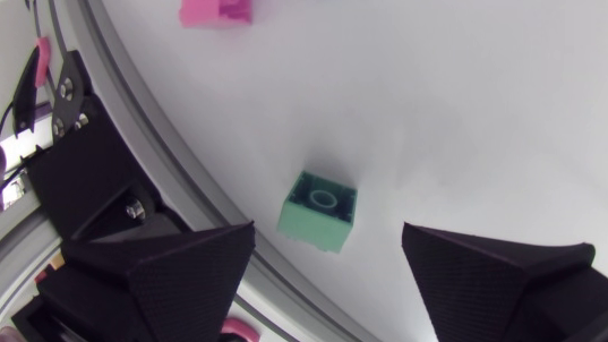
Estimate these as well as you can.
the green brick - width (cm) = 3.0
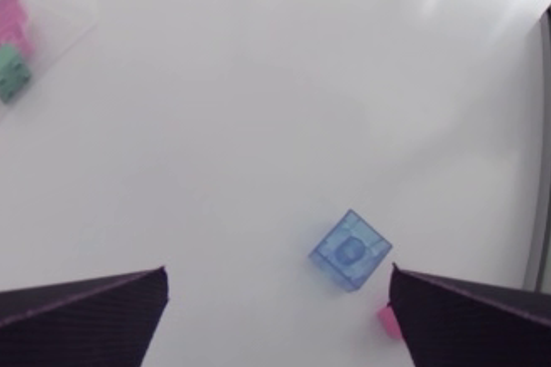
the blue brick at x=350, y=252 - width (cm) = 3.1
